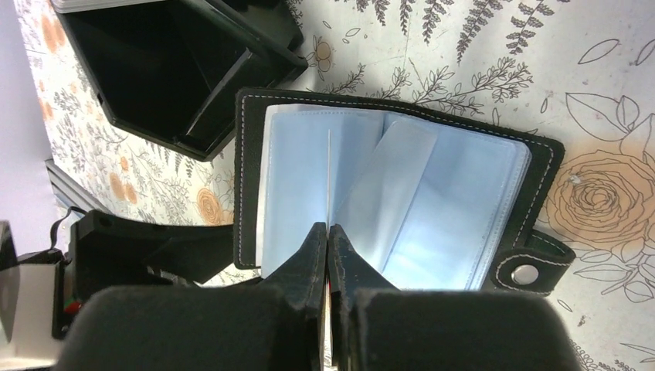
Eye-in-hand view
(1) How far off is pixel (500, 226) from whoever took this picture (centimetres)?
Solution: Pixel (500, 226) lies at roughly 15.4cm from the camera.
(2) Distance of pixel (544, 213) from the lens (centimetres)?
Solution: Looking through the camera, pixel (544, 213) is about 14.8cm away.
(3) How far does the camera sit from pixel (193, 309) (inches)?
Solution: Pixel (193, 309) has a depth from the camera of 1.3in.
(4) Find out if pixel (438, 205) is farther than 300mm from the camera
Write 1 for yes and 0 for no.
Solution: 0
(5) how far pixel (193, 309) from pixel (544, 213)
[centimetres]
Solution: Pixel (544, 213) lies at a distance from pixel (193, 309) of about 15.9cm.
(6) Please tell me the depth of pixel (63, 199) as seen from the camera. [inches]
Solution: The range from the camera to pixel (63, 199) is 24.3in.
